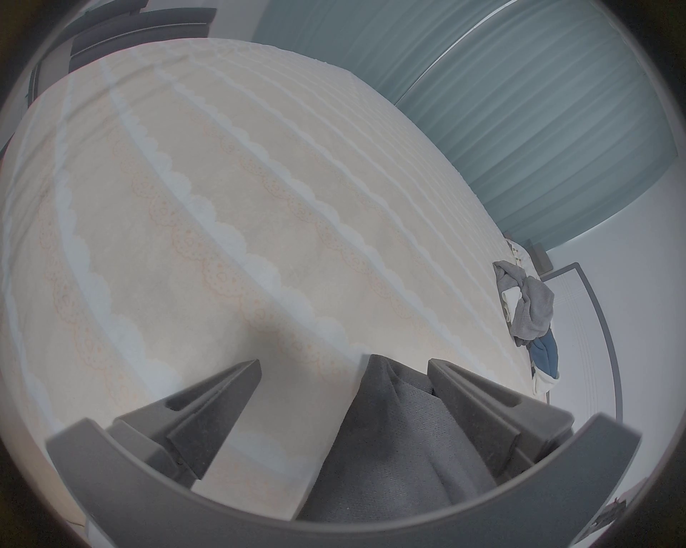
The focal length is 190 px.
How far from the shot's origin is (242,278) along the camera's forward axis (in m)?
0.096

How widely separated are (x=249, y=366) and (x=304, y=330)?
3.8cm

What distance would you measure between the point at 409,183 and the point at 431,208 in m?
0.058

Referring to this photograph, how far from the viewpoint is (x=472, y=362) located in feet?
0.633

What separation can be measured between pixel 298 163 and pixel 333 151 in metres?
0.067

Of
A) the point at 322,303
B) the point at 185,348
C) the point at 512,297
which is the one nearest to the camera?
the point at 185,348

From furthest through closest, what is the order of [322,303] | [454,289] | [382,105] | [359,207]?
[382,105], [454,289], [359,207], [322,303]

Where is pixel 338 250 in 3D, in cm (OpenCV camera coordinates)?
(-0.2, -1.8, 14.2)

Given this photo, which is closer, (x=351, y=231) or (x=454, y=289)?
(x=351, y=231)

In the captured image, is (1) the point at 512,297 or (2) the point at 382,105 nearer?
(1) the point at 512,297

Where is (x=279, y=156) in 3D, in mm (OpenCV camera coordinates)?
(-57, -109, 148)

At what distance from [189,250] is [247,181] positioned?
68 millimetres

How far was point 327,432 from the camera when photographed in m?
0.085

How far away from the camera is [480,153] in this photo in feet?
3.100

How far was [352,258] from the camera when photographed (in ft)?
0.480

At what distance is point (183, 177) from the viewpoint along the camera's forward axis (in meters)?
0.094

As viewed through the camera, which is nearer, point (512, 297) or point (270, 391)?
point (270, 391)

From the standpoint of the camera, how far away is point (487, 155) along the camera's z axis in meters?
0.929

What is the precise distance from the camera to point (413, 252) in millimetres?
200

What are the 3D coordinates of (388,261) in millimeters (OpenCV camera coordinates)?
(44, -12, 170)

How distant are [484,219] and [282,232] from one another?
0.920m

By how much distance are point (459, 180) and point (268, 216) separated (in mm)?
951

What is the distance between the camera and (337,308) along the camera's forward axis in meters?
0.122
